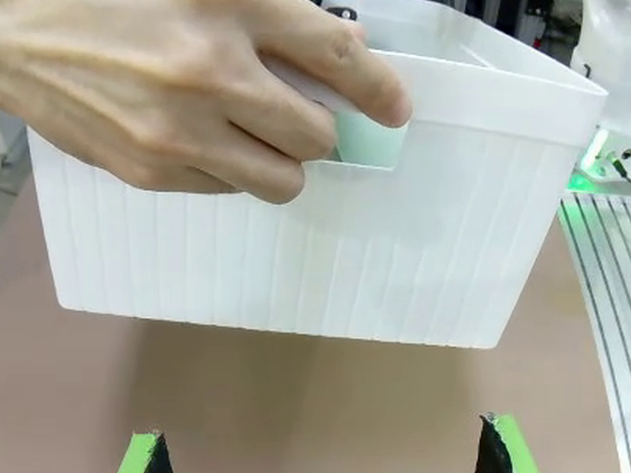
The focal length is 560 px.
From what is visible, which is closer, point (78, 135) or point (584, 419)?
point (78, 135)

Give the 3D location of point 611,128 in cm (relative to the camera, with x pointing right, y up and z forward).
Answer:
(46.8, 17.9, 80.5)

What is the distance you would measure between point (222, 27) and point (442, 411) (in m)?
0.368

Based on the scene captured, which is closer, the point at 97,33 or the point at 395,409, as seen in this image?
the point at 97,33

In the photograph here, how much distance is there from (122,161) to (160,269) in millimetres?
118

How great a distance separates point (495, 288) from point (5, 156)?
7.235 ft

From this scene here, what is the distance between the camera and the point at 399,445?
411mm

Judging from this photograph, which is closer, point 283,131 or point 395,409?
point 283,131

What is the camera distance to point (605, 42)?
2.384 feet

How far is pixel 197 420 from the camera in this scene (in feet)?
1.372

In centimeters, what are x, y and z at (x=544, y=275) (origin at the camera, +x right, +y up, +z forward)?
(23.0, -3.6, 53.5)

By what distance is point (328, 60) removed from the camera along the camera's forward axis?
0.169 metres

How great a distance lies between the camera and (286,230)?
0.262m

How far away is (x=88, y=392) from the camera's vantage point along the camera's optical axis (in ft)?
1.407

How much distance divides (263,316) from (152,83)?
0.558ft

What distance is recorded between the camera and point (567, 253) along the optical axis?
1.827 ft

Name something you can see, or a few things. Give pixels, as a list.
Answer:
- cup (372,141)

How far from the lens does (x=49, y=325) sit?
47.2 centimetres
